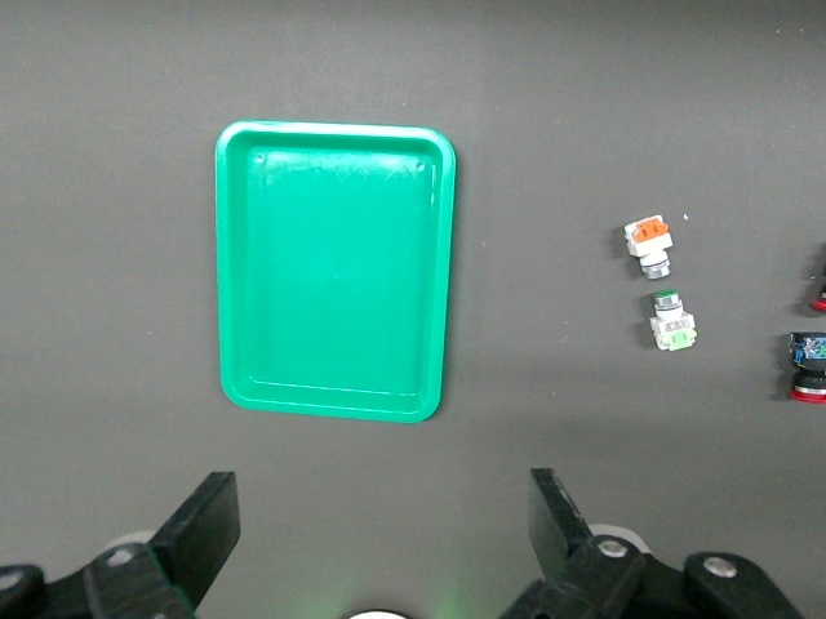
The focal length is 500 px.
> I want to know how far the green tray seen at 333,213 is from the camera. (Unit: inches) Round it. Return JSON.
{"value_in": 23}
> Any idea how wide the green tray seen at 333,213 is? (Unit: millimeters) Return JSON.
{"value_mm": 265}
